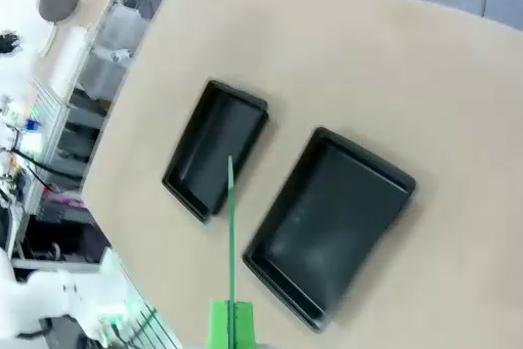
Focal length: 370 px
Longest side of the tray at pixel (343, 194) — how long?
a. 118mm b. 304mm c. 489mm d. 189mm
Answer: d. 189mm
